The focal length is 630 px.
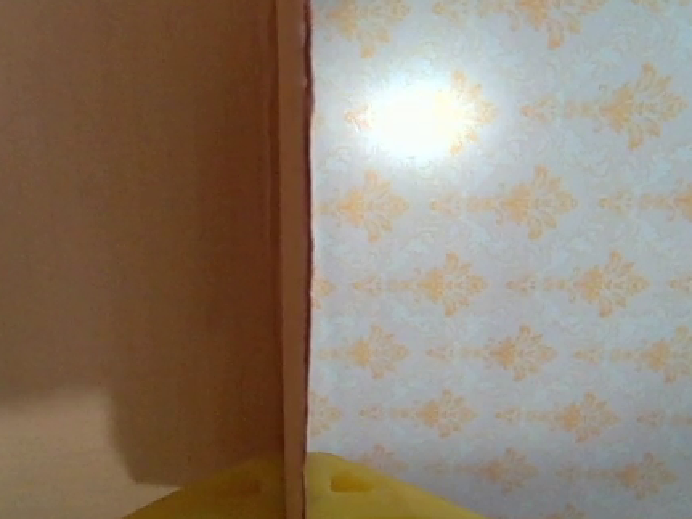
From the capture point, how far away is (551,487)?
63.4 centimetres

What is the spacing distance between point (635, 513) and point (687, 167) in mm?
366

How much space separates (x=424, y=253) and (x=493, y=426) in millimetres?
198

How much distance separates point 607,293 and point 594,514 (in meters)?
0.264

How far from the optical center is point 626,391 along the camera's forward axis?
0.568 metres

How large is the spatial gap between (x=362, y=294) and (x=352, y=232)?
0.060m

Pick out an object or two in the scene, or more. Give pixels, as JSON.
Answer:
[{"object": "upright box wall", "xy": [98, 155]}]

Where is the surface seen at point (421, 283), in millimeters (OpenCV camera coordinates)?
(61, 20, 524)

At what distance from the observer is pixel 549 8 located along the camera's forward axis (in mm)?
413

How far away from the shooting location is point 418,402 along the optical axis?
1.932ft

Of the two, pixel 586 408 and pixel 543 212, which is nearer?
pixel 543 212

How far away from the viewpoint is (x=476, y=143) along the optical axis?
0.461 meters

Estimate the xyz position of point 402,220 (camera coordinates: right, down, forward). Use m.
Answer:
(0.043, -0.030, 0.495)

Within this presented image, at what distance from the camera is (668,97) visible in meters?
0.439

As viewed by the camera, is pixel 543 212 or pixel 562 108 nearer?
pixel 562 108

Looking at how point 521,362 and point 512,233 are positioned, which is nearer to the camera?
point 512,233

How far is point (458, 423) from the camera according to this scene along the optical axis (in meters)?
0.600

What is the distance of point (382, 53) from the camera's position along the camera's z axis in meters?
0.431
